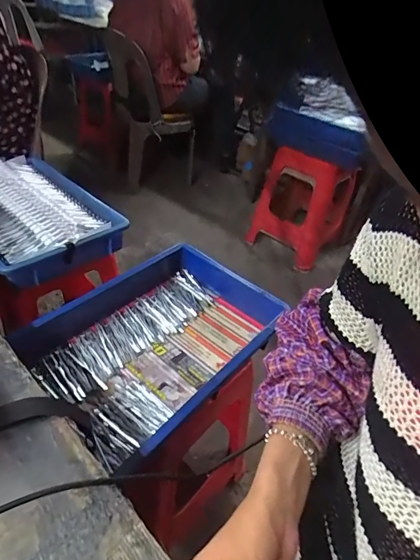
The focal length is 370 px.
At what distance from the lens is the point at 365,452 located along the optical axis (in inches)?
11.65

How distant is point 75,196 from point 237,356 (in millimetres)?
607

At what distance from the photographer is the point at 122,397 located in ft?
1.85

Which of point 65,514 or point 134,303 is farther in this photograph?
point 134,303

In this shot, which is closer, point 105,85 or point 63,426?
point 63,426

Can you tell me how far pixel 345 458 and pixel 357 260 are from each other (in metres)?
0.22

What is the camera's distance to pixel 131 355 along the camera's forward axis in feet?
2.09

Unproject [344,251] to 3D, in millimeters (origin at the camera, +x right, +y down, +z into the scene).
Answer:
(645, -136, 1762)

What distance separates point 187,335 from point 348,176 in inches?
48.32

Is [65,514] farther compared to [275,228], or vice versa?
[275,228]

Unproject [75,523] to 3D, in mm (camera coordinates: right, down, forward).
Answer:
(-117, 211, 317)

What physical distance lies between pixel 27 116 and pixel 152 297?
0.80m

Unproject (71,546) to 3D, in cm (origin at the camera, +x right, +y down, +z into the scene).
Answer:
(-11.6, 22.3, 30.5)

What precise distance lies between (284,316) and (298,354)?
0.195 ft

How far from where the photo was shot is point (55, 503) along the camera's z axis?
1.065ft

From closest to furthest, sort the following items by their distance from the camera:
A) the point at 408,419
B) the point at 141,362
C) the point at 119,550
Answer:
the point at 408,419, the point at 119,550, the point at 141,362

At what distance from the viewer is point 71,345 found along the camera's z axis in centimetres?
63.2

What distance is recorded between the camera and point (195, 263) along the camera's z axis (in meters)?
0.81

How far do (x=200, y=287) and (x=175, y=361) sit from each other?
0.626ft

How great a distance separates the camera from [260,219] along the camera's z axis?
171.5cm

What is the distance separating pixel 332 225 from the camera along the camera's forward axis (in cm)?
168.7

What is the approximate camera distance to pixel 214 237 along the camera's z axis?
163.4cm

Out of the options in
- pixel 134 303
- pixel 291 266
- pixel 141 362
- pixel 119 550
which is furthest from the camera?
pixel 291 266
